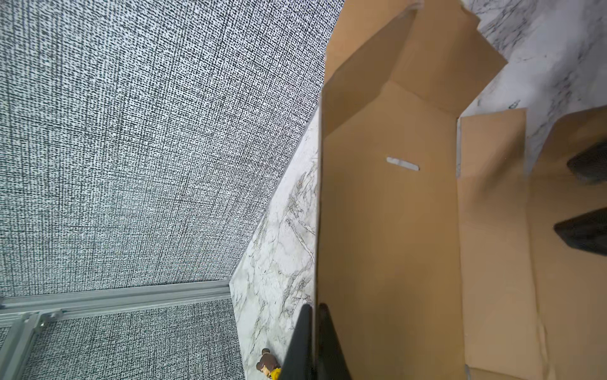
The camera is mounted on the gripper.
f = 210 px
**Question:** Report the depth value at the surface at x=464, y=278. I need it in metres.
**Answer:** 0.186 m, roughly.

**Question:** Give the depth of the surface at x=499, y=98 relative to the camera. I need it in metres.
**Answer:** Approximately 0.204 m.

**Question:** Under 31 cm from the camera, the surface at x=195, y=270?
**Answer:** no

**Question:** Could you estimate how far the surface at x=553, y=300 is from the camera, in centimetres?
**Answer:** Somewhere near 15.3 cm.

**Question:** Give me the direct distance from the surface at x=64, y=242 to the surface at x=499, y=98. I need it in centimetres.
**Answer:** I get 71.7 cm.

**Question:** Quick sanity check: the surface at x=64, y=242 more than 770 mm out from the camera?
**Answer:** no

